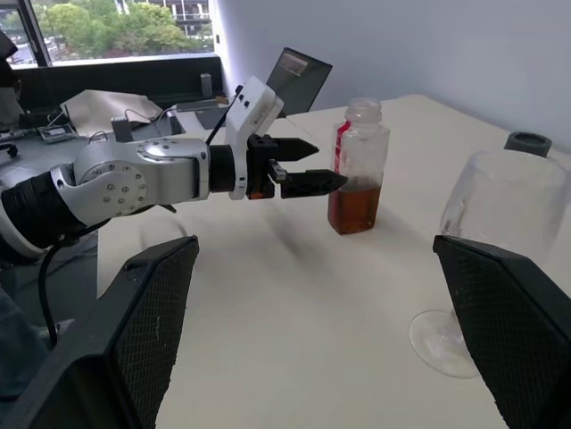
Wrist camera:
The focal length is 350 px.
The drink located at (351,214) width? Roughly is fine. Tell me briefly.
The drink located at (351,214) is roughly 0.06 meters across.
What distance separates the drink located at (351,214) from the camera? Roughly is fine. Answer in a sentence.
The z-distance from the camera to the drink located at (351,214) is 0.41 meters.
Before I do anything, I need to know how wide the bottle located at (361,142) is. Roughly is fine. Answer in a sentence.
From the image, the width of the bottle located at (361,142) is estimated at 0.05 meters.
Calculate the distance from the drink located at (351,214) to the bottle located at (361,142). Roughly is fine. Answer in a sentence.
The estimated distance from the bottle located at (361,142) to the drink located at (351,214) is 0.09 meters.
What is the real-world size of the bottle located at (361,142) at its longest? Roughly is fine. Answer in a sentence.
Along its longest axis, the bottle located at (361,142) measures 0.15 meters.
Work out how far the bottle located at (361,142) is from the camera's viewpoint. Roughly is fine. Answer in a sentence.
The scene depth at the bottle located at (361,142) is 0.36 meters.
